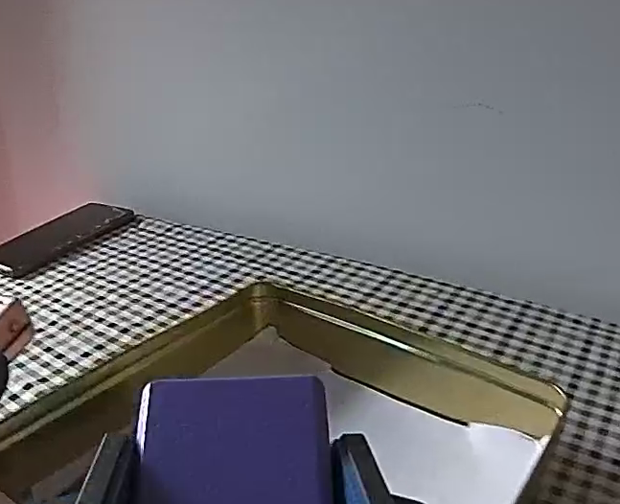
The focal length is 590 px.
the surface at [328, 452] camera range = 105 mm
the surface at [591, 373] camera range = 343 mm
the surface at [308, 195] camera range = 517 mm
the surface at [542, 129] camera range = 396 mm
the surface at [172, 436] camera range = 105 mm
